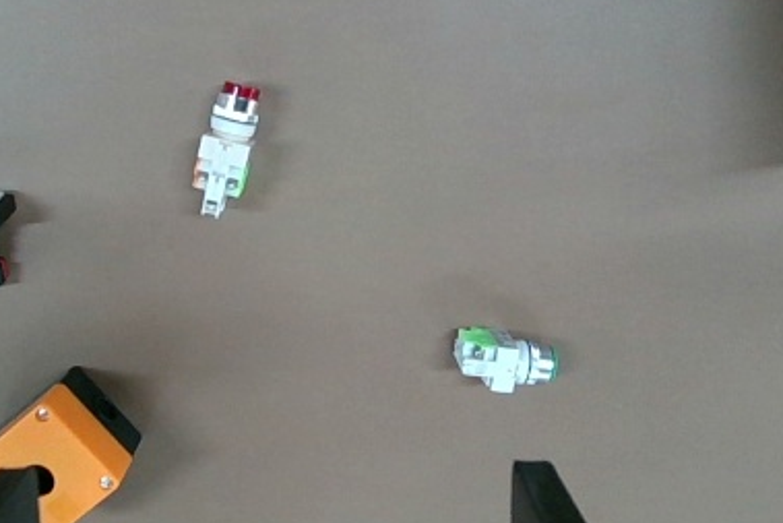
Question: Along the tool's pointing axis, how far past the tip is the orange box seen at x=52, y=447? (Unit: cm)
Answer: 31.0

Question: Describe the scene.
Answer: Two small white and silver parts with coloured ends lie apart on a plain grey-brown surface. An orange and black box with a round hole sits at the lower left, and dark objects are partly visible at the left edge. Black gripper fingers show at the bottom of the view.

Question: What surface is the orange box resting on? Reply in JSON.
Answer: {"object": "orange box", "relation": "on", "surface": "plain grey-brown surface"}

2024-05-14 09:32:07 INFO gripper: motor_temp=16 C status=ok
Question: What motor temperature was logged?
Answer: The logged motor temperature was 16 C.

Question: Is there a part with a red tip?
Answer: Yes, one of the small white parts has a red tip.

